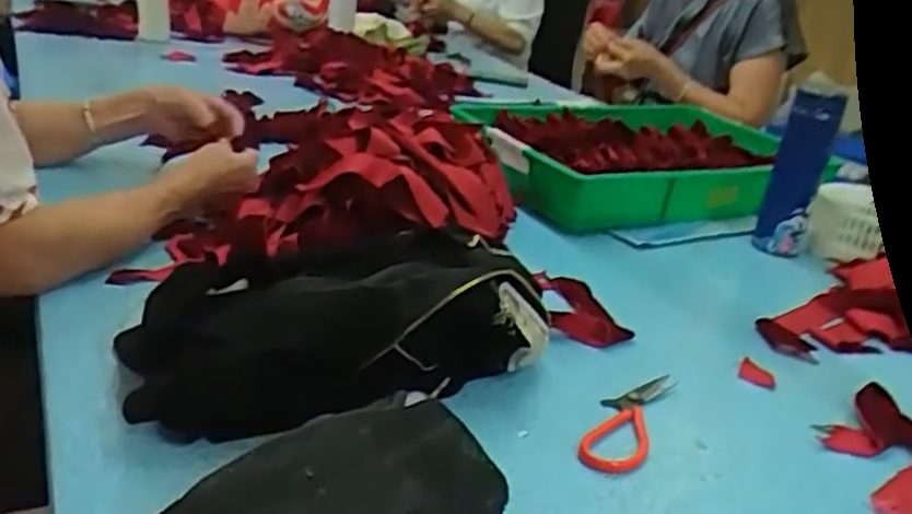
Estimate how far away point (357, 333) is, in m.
0.604
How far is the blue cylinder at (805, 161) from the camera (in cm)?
101.0
